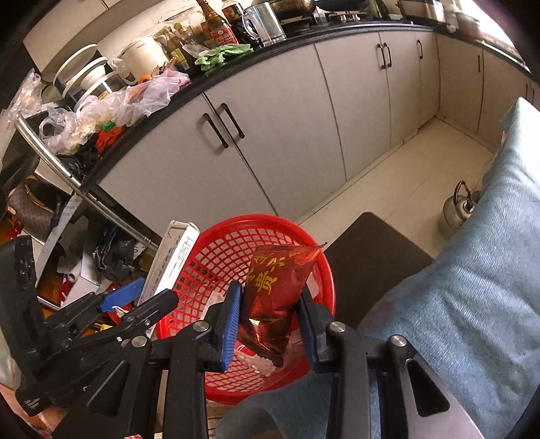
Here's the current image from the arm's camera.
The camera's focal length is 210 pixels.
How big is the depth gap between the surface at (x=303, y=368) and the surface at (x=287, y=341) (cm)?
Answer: From the viewpoint, the surface at (x=303, y=368) is farther than the surface at (x=287, y=341) by approximately 3.5 centimeters.
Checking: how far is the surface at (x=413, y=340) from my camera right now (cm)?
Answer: The distance between the lens and the surface at (x=413, y=340) is 6.8 centimeters.
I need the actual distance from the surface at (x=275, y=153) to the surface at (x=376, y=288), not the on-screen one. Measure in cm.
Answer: A straight line from the surface at (x=275, y=153) to the surface at (x=376, y=288) would be 54.1 centimeters long.
